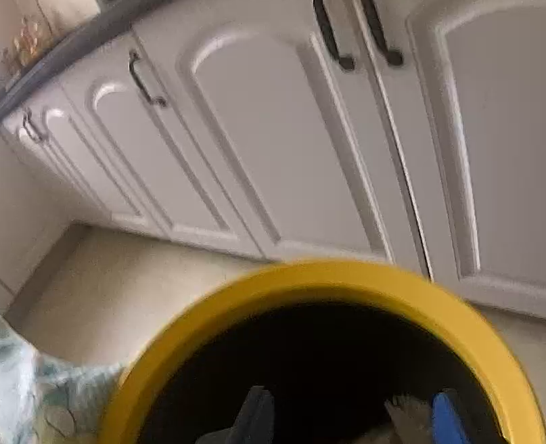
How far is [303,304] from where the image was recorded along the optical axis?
0.909ft

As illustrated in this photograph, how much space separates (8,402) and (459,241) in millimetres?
586

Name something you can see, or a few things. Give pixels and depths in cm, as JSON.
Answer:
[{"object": "bin", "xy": [519, 394], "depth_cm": 15.8}]

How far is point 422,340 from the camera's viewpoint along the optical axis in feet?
0.765

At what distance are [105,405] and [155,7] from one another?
54.2 cm

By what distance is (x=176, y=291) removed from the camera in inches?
47.23

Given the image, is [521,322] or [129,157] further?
[129,157]

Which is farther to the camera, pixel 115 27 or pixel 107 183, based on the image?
pixel 107 183

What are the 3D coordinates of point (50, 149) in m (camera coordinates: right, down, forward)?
(-0.764, -0.272, 1.262)

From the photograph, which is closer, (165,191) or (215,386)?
(215,386)

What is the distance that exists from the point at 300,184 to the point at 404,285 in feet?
1.539

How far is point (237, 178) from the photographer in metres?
0.780

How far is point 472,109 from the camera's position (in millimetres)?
409

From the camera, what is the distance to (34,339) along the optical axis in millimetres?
1449

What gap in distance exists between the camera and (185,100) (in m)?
0.691

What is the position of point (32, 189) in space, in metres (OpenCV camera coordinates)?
(-1.050, -0.183, 1.585)

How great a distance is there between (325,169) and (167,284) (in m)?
0.780

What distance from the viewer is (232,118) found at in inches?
26.05
